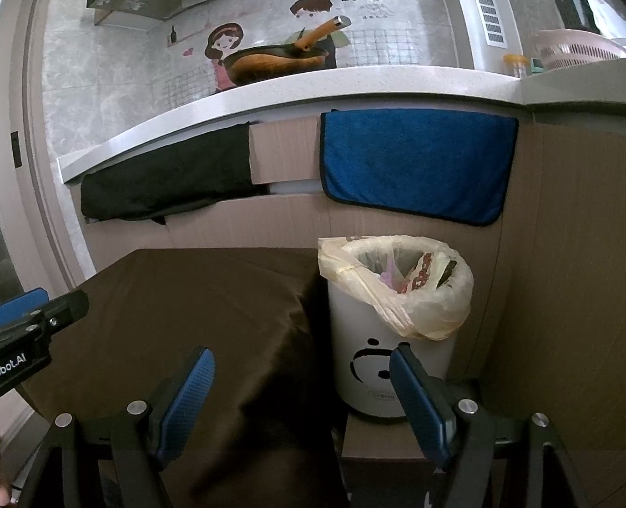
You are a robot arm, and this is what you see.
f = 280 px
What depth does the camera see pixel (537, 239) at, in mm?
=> 393 mm
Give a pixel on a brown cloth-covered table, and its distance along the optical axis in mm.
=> (194, 303), 424 mm
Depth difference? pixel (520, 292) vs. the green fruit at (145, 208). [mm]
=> I can't answer that: there isn't a green fruit in the photo.
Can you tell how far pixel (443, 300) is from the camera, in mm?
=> 329 mm
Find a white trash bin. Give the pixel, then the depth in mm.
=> (376, 358), 383 mm
